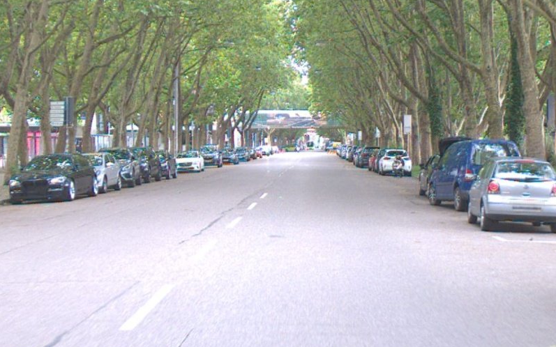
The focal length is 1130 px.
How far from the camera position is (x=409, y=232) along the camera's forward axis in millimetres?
21383

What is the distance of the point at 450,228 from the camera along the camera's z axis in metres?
23.0

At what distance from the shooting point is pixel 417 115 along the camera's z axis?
78.1 m

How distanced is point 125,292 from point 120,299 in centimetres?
53

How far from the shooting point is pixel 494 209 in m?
22.3

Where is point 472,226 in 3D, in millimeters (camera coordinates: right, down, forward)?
(4151, 1069, 23902)

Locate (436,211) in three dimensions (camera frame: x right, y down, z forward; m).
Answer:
(4.11, 0.94, 29.10)

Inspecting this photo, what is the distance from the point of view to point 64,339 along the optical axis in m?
8.96

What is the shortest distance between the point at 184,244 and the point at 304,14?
2352 inches

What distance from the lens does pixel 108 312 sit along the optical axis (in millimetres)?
10528

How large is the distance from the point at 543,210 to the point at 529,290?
387 inches

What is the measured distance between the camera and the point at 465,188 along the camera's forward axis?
2936 centimetres

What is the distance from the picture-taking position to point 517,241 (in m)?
20.0

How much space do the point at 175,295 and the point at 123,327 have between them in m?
2.17

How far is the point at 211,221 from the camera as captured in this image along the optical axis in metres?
23.9

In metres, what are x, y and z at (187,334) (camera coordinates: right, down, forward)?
(-0.75, 1.26, 9.40)
